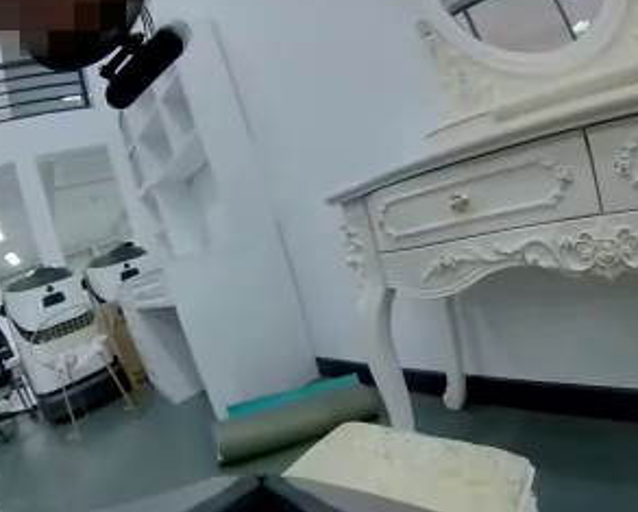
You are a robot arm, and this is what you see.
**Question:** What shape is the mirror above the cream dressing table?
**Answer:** Round or oval

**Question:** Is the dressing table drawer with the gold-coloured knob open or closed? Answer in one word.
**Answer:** Closed

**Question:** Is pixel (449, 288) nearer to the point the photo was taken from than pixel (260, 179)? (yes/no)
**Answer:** Yes.

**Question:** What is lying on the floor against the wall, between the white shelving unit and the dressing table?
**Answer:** Rolled-up mats, grey-green and teal

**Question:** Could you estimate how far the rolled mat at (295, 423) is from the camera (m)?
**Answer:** Seen from the camera, the rolled mat at (295, 423) lies at a depth of 0.99 meters.

